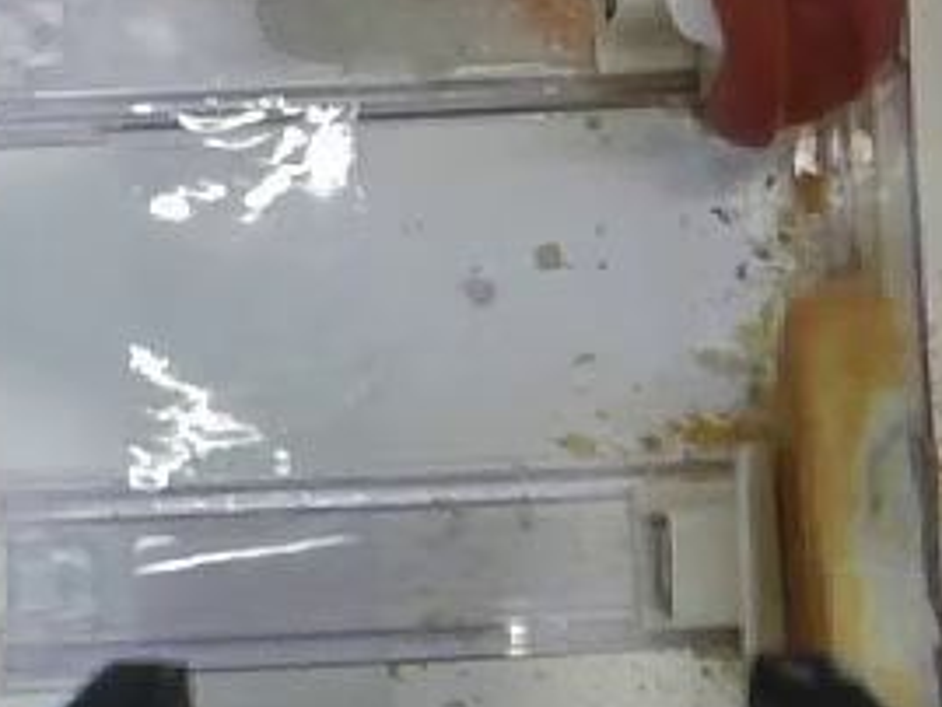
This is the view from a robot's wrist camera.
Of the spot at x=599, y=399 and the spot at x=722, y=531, the spot at x=599, y=399 is lower.
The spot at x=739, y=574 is 4.6 centimeters above the table.
